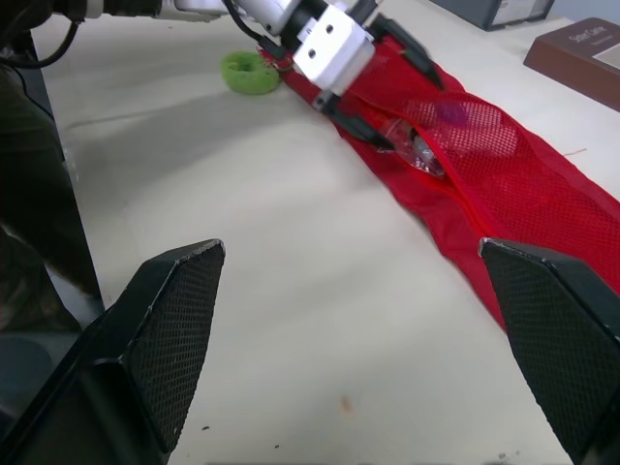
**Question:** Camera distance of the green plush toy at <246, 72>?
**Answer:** 38.9 cm

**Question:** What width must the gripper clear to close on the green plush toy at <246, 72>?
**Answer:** 6.0 cm

